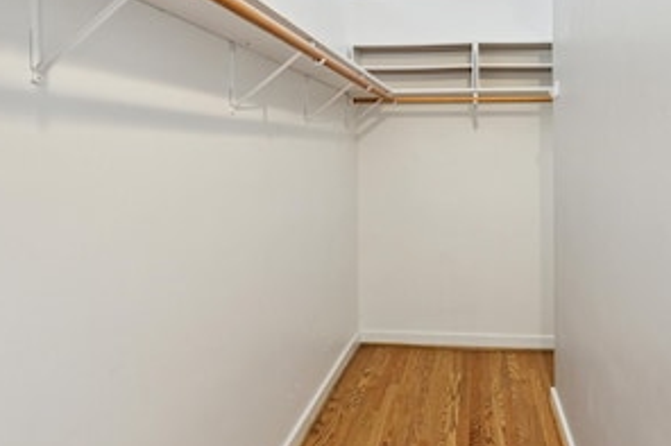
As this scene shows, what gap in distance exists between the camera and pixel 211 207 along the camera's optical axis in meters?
1.56

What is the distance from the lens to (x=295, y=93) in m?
2.24

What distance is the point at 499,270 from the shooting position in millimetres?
3246

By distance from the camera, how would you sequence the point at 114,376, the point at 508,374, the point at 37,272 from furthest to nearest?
the point at 508,374
the point at 114,376
the point at 37,272

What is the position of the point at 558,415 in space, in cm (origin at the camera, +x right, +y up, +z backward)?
(101, -84, -241)

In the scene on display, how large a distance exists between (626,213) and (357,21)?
90.1 inches

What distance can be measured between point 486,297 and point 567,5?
6.08 feet

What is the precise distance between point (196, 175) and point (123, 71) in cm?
36

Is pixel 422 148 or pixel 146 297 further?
pixel 422 148

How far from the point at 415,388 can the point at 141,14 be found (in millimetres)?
2259

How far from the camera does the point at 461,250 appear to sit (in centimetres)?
330

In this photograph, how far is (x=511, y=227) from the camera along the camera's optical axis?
3.18 meters

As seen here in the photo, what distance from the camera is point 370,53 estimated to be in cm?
323

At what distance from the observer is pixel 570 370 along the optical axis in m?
2.13

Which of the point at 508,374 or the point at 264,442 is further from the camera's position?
the point at 508,374

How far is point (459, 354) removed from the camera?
3.28 meters

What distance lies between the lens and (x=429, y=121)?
3.21m

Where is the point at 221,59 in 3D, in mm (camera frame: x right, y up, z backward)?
(-317, 480, -1578)

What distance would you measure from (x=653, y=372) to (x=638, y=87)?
2.02 feet

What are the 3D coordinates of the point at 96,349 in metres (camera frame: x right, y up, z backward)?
(-0.44, -0.23, -1.13)

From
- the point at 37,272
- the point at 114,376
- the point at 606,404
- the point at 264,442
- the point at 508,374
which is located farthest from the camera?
the point at 508,374

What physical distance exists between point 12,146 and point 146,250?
15.8 inches

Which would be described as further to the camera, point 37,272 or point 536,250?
point 536,250
